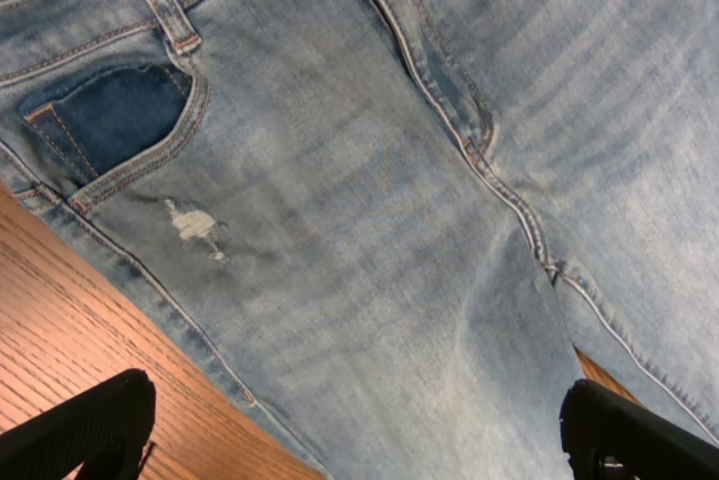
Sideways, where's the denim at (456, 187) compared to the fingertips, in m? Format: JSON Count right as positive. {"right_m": 0.060}
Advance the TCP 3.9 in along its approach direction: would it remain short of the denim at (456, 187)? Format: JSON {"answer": true}
